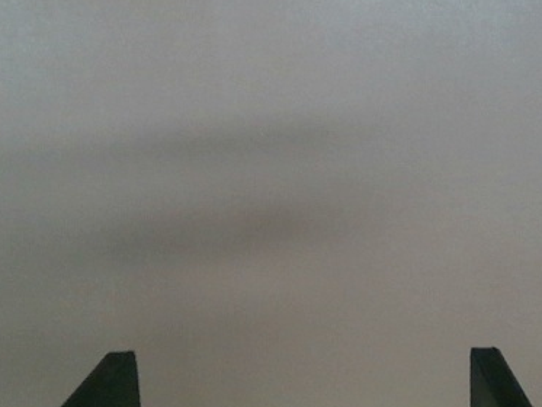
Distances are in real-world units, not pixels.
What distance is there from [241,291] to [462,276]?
0.835 feet

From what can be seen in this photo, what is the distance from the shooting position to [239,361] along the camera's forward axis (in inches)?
27.48

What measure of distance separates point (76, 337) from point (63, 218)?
0.15 meters

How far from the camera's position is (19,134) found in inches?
25.76

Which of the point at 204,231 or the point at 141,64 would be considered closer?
the point at 141,64

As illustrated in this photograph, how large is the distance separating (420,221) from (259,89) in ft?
0.76

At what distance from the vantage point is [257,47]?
59.0 cm

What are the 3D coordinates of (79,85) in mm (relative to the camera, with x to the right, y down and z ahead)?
(-206, -130, 629)

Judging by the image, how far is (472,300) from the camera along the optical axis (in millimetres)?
635

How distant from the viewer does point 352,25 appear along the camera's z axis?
0.57m

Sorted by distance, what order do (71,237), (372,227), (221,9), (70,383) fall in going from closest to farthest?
(221,9), (372,227), (71,237), (70,383)

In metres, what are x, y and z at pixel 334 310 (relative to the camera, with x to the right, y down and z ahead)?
(0.075, 0.123, 0.663)

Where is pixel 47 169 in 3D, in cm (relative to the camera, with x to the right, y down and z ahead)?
(-24.8, -4.0, 66.2)

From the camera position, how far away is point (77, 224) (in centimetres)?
67.6

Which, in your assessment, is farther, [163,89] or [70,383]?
[70,383]

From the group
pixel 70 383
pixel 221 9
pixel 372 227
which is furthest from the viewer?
pixel 70 383

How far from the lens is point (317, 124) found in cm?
60.4

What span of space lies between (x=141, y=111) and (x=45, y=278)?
23.3cm

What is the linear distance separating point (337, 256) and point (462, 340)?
0.18 meters

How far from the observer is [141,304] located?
0.69 metres

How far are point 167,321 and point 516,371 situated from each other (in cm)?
41.6

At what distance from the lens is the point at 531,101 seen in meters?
0.56

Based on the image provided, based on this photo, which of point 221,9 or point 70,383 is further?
point 70,383
